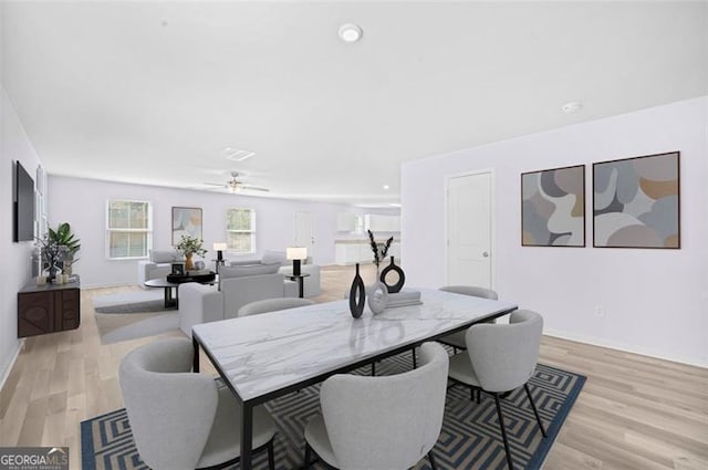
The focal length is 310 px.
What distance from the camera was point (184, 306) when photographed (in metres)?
3.85

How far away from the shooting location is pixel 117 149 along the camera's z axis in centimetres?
439

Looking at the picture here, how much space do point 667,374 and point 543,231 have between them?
167 centimetres

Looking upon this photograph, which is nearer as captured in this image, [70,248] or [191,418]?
[191,418]

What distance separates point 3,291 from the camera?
8.69 feet

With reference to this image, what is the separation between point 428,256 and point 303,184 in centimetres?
371

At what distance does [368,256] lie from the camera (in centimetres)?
1214

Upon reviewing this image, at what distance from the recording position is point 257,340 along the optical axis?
146cm

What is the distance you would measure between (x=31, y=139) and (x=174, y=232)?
4.16 metres

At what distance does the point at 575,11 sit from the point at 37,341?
5651 millimetres

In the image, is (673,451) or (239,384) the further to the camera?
(673,451)

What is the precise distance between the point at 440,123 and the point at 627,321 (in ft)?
9.30

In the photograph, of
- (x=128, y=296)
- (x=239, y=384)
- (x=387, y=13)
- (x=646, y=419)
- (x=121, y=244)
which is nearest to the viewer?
(x=239, y=384)

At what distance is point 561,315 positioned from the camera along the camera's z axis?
11.7ft

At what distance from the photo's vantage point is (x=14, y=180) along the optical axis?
2.96 meters

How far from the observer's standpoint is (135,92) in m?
2.62

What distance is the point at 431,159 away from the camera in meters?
4.93

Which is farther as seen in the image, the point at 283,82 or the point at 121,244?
the point at 121,244

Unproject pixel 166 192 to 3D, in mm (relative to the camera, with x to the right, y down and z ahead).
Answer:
(-4761, -1067, 7809)

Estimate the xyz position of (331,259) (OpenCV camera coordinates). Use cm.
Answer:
(-85, 92, 1157)

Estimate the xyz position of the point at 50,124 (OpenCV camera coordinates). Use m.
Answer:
(-3.37, -1.23, 3.41)

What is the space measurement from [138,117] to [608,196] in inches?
197

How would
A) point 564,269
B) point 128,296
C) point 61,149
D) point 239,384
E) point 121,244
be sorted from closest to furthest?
point 239,384
point 564,269
point 61,149
point 128,296
point 121,244
